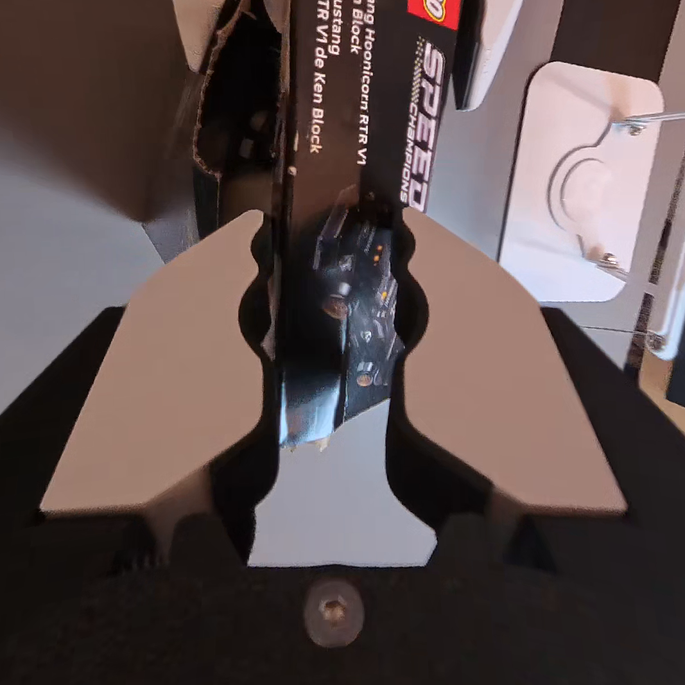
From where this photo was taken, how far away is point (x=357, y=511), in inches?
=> 21.4 inches
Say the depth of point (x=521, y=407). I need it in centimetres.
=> 7.8 centimetres
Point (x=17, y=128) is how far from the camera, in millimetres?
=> 320 millimetres
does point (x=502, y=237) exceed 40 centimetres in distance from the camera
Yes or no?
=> yes
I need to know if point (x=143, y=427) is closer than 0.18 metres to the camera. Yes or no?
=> yes
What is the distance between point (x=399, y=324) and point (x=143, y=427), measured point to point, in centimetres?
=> 5.4 centimetres
